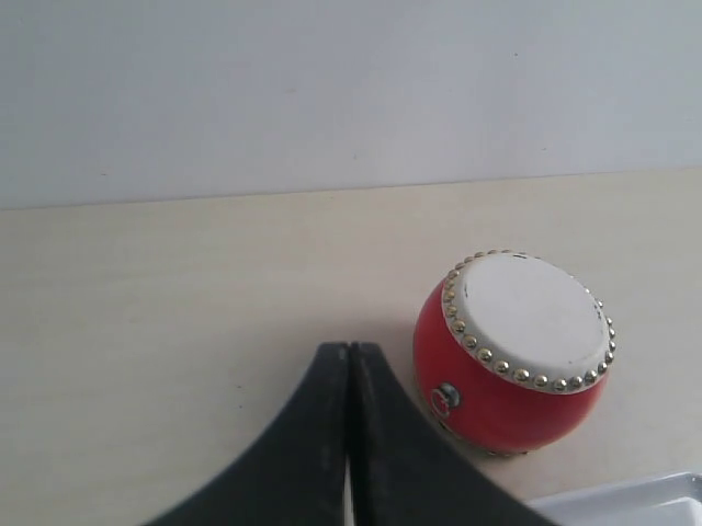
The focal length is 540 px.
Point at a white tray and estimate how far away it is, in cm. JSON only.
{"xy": [669, 501], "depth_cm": 41.5}
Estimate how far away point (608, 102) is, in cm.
69.3
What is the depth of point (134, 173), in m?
0.561
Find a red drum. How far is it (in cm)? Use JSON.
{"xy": [516, 345], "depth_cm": 36.6}
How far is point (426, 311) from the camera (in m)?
0.428
